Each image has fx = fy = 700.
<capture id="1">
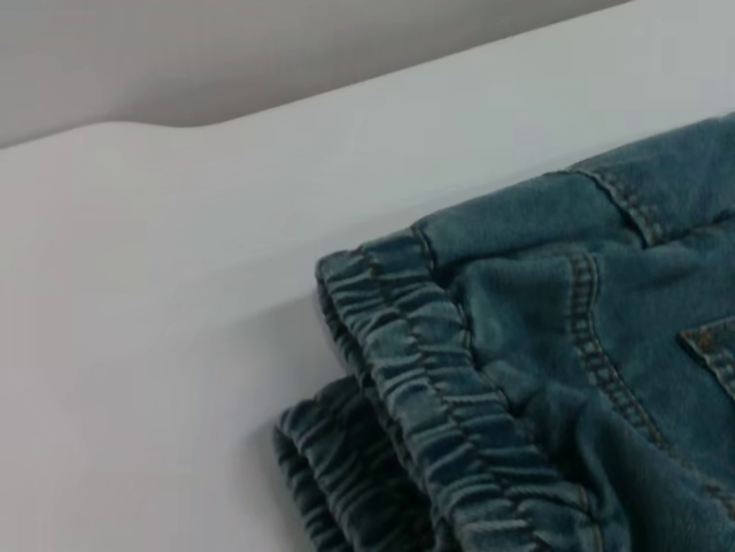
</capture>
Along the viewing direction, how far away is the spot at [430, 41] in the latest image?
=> About 400 mm
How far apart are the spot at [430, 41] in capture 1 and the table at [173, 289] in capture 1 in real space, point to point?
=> About 211 mm
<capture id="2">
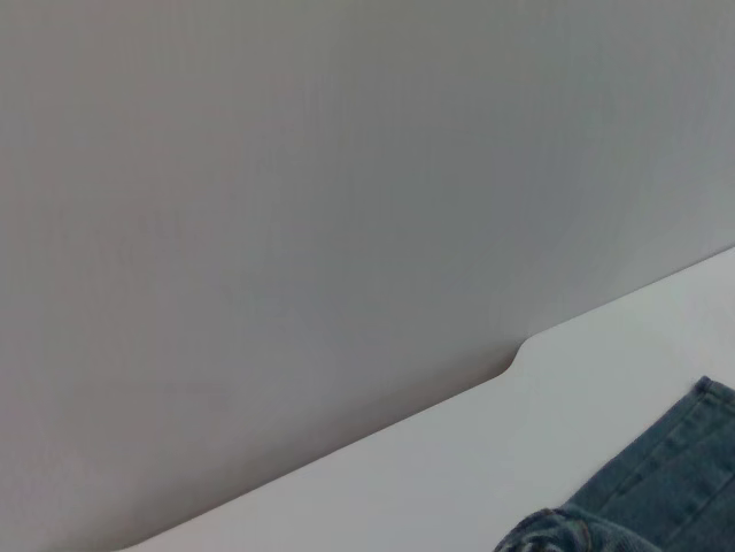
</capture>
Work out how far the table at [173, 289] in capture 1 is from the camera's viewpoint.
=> About 293 mm
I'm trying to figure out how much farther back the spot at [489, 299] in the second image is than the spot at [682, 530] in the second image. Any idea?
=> About 116 mm
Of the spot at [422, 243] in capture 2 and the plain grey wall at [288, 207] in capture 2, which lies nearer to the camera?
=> The plain grey wall at [288, 207] in capture 2
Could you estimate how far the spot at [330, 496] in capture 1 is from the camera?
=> About 220 mm
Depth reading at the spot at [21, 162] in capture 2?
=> About 324 mm
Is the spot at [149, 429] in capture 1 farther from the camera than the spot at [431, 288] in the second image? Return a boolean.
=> False
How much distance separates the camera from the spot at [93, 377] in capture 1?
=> About 269 mm
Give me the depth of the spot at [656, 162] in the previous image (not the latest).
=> About 285 mm
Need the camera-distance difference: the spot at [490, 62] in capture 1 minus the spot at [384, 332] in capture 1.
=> About 142 mm
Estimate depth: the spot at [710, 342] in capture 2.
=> About 603 mm
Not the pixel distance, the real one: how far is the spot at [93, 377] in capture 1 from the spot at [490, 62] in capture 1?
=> About 255 mm
